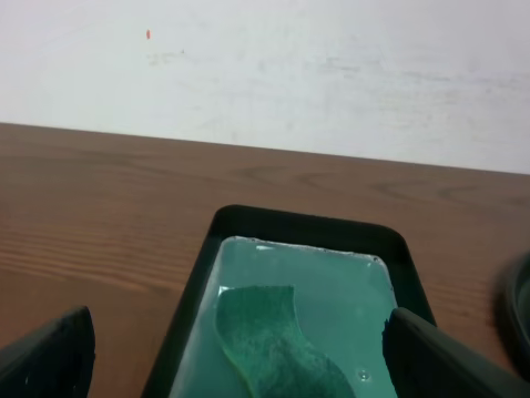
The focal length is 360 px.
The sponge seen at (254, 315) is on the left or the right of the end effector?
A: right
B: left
A

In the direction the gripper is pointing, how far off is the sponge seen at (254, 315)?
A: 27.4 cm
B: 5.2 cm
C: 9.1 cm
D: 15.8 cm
D

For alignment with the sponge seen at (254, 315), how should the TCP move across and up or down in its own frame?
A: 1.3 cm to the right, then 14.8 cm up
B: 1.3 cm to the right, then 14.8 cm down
B

